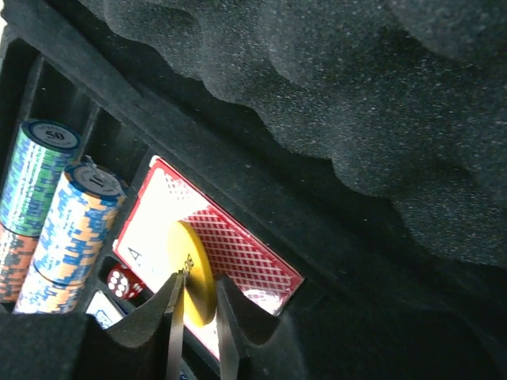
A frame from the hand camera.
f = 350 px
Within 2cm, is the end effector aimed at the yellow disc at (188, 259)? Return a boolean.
true
